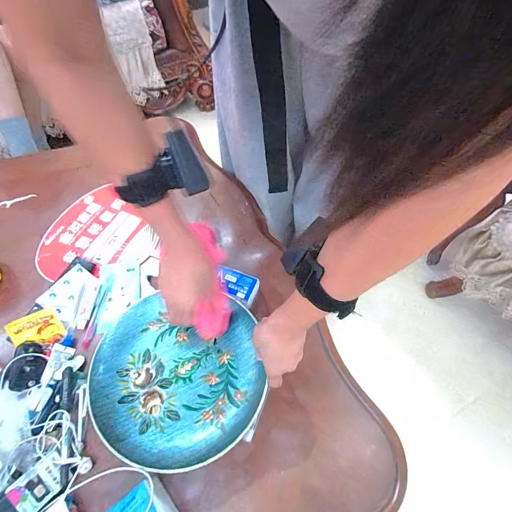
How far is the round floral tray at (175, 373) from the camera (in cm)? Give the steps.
Endpoints: (158, 292), (158, 473)
Real size ≈ 25.1 cm
Size in the image = 473 − 292 = 181 px
Focal length ≈ 310 px
Distance from the camera = focal length × real size ÷ size in the image = 310 × 25.1 ÷ 181 = 43.0 cm
